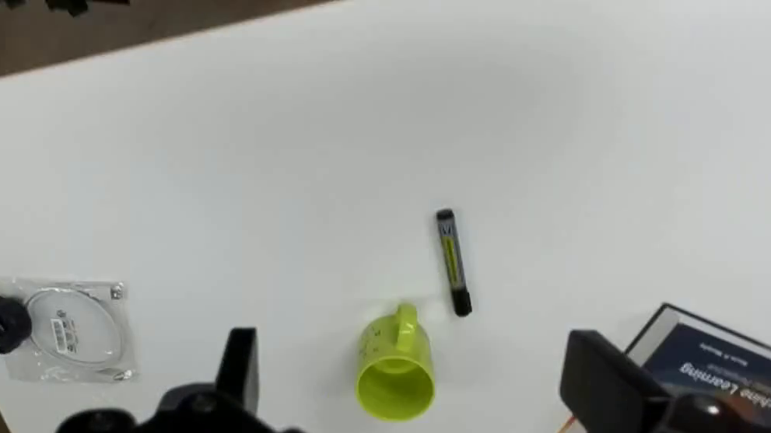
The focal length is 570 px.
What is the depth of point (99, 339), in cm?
75.2
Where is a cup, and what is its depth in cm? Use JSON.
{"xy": [395, 383], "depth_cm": 68.8}
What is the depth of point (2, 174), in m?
0.672
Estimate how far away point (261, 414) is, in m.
0.770
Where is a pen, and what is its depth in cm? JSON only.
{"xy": [444, 216], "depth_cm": 60.6}
